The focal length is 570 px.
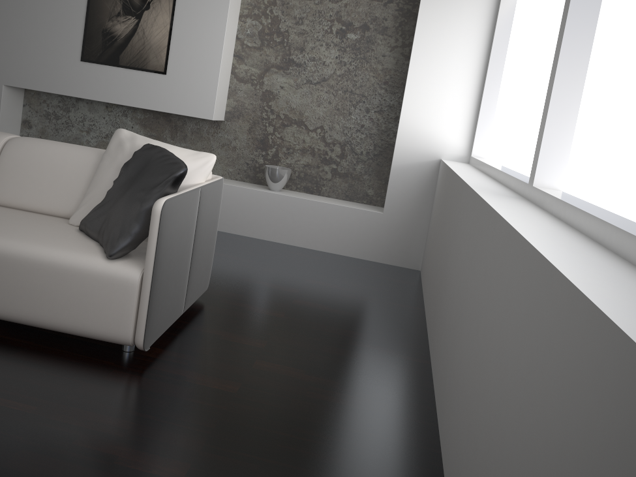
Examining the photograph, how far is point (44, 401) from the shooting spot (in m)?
1.96

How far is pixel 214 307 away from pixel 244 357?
56 centimetres

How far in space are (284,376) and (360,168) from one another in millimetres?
2559

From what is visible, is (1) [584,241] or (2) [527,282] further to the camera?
(1) [584,241]

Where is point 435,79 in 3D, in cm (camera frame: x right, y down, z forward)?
(87, -118, 417)

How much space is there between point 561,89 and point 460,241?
73cm

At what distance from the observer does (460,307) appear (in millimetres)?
2159

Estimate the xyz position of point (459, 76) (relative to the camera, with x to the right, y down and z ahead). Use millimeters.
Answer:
(1048, -1191, 4145)

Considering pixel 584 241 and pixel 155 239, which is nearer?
pixel 584 241

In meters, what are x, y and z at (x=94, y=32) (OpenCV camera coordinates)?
(-1.81, -1.66, 4.47)

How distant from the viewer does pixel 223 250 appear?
4.10 m

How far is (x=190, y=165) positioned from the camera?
8.87 ft

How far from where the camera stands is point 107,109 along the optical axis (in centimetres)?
488

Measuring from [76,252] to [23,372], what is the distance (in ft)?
1.53

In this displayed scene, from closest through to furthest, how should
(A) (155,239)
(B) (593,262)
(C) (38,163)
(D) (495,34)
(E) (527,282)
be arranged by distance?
(B) (593,262), (E) (527,282), (A) (155,239), (C) (38,163), (D) (495,34)

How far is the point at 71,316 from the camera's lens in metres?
2.28

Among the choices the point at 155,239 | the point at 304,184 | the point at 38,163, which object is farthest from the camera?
the point at 304,184

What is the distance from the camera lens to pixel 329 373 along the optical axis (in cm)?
251

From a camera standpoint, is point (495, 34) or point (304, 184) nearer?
point (495, 34)

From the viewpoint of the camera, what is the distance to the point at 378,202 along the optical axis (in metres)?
4.69

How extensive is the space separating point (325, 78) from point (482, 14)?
130cm

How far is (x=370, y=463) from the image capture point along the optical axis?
76.5 inches

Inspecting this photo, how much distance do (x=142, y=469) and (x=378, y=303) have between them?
203cm
